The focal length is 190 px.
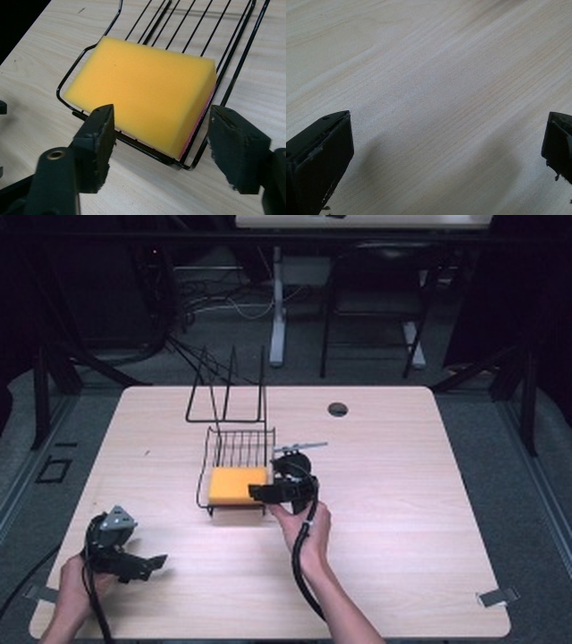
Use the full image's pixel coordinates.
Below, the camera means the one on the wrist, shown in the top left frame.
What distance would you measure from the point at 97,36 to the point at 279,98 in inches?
9.67

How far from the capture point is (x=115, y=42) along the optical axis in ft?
0.561

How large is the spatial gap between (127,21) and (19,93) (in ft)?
0.673

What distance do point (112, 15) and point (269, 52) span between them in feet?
0.729

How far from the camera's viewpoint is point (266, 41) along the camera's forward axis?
190 mm

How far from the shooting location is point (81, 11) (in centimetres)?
33.6

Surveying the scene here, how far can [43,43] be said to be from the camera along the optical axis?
13.45 inches

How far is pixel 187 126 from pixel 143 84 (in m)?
0.044

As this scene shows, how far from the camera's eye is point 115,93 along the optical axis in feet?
0.492

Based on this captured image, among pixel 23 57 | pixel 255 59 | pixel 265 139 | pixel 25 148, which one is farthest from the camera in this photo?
pixel 23 57

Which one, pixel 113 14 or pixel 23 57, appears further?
pixel 23 57

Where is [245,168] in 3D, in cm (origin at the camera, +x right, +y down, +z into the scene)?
(3.8, 2.2, 7.1)

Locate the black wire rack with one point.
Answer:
(225, 66)

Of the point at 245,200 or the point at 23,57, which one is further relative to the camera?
the point at 23,57

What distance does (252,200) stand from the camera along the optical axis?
0.144 m

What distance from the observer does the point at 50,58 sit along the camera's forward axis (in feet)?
1.035

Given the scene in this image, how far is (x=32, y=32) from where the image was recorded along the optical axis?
0.371 meters

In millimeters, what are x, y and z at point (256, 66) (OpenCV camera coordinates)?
(109, -39, 184)
